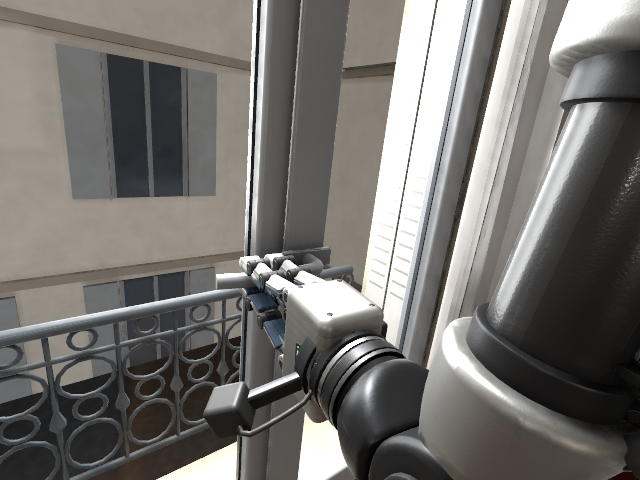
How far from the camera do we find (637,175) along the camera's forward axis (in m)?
0.095

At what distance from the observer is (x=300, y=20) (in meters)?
0.351

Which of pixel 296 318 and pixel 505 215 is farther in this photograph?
pixel 505 215

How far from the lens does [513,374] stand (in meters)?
0.117

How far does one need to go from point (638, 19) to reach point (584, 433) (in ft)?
0.376

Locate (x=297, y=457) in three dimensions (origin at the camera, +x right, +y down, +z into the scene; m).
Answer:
(-0.036, 0.348, 0.552)

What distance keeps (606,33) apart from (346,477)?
0.914 meters

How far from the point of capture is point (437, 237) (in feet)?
2.332

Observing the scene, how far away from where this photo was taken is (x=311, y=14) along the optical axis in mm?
350

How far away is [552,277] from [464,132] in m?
0.622

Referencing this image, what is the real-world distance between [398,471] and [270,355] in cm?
34.5

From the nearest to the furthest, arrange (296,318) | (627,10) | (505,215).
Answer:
(627,10) < (296,318) < (505,215)

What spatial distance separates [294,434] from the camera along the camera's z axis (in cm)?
53.2

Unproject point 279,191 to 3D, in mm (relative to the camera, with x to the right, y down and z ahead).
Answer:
(-48, -57, 406)

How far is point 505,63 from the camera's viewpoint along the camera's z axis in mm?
578

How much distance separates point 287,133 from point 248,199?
9.1cm

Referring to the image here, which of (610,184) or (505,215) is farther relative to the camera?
(505,215)

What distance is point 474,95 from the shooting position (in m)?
0.642

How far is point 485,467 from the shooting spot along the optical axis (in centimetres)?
11.8

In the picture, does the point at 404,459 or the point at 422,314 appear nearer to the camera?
the point at 404,459

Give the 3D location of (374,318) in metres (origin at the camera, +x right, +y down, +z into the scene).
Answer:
(0.037, 0.054, 0.236)

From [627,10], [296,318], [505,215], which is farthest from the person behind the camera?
[505,215]

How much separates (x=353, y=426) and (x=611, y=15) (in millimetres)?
187
